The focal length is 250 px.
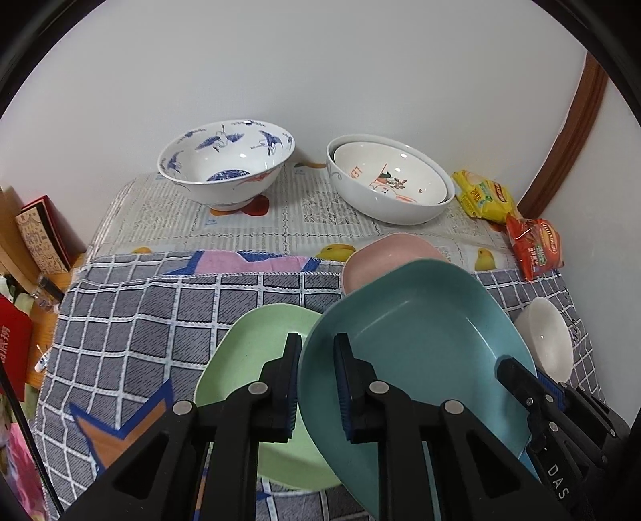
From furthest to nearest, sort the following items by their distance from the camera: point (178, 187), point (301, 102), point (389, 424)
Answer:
1. point (301, 102)
2. point (178, 187)
3. point (389, 424)

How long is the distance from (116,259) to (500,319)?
1.310 feet

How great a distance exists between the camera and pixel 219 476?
0.041 meters

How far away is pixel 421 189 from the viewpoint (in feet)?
1.188

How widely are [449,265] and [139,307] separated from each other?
0.271m

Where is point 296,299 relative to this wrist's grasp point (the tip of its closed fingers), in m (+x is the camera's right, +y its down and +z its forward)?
(-0.019, -0.015, 0.114)

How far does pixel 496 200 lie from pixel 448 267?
1.229 ft

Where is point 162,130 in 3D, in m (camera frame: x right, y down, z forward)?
(-0.260, -0.251, 0.300)

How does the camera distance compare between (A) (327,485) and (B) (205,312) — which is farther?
(B) (205,312)

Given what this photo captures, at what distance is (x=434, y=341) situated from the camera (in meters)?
0.143

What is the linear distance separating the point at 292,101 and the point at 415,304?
1.157ft

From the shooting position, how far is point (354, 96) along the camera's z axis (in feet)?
1.033

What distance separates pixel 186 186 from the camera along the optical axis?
22.6 centimetres

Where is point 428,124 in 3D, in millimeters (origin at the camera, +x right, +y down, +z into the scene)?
(208, -286, 358)

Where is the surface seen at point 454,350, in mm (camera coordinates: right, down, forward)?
(92, 48, 141)

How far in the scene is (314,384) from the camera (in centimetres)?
11.4

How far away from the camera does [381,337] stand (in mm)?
140

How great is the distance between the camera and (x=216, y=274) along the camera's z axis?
0.236 meters

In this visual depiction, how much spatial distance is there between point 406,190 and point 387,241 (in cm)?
15.9

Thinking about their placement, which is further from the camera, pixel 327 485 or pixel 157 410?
pixel 157 410

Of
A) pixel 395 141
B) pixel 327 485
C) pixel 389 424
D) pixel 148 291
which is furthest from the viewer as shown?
pixel 395 141

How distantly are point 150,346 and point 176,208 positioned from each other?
20.9cm

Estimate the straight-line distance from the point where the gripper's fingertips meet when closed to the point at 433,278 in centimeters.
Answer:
8.6

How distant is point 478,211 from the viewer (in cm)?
35.8

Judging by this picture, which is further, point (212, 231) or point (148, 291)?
point (212, 231)

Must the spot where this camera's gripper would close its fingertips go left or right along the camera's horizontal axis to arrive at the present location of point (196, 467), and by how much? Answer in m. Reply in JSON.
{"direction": "left", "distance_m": 0.037}

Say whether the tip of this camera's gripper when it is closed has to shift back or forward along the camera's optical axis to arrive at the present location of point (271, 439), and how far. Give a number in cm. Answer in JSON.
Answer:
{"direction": "back", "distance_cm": 6.5}
